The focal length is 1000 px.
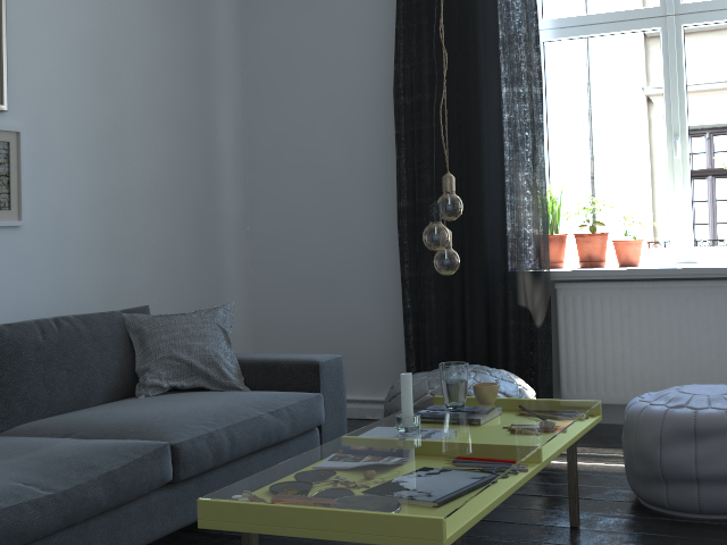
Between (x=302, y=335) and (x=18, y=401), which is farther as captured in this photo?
(x=302, y=335)

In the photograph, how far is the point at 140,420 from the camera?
11.4 ft

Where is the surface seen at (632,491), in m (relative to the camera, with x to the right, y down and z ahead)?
(0.99, 0.80, 3.70)

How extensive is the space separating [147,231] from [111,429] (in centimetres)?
170

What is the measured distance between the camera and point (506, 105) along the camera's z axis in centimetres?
486

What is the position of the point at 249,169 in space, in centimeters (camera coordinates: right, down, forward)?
(-64, -58, 569)

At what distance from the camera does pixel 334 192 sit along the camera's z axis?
5.45m

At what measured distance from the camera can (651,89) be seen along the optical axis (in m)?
5.13

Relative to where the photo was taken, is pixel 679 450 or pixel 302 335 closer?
pixel 679 450

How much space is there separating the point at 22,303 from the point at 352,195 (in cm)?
185

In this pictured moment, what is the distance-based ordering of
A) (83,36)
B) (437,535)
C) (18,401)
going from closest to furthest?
1. (437,535)
2. (18,401)
3. (83,36)

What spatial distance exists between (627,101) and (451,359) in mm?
1655

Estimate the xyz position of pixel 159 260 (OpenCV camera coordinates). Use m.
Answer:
(-1.00, -0.06, 5.02)

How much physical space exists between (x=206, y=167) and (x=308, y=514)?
3.40 metres

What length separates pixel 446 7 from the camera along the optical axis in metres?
4.95

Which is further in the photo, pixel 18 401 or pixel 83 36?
pixel 83 36

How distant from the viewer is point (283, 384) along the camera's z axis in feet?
13.6

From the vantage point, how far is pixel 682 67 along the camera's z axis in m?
5.03

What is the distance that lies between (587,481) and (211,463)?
4.77ft

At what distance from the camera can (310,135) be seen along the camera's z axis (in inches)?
217

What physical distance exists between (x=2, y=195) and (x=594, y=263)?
2.77 m

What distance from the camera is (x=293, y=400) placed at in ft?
12.8

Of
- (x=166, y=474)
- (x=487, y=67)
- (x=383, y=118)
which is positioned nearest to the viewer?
(x=166, y=474)
